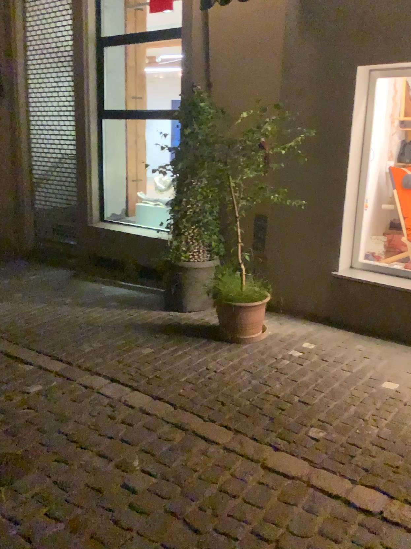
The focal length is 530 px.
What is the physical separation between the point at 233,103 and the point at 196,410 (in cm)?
289

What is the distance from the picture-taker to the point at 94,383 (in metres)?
3.71

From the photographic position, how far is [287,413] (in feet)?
10.8

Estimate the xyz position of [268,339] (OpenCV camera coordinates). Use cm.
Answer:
(53, 54, 445)

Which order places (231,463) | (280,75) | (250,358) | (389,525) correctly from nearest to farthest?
(389,525)
(231,463)
(250,358)
(280,75)

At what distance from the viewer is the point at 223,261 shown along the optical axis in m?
4.70

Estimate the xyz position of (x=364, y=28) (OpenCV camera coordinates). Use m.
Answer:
(1.29, -1.98, 4.19)

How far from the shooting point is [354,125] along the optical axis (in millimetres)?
4404

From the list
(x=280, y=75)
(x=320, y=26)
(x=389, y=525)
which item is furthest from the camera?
(x=280, y=75)

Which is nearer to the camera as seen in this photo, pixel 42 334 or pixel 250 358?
pixel 250 358

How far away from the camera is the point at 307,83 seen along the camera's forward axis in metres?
4.63

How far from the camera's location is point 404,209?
4.73 metres

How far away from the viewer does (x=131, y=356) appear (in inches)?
164

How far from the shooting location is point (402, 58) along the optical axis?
159 inches

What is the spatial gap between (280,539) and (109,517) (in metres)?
0.76

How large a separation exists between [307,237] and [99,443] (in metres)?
2.75

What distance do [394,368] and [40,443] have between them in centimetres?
245

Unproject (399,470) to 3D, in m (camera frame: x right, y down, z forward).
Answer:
(0.99, 1.00, 2.71)

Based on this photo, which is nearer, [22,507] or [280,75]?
[22,507]

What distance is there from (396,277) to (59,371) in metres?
2.86

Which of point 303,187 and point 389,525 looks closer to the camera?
point 389,525

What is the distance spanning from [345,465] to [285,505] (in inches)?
18.0

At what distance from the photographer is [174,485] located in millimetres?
2634
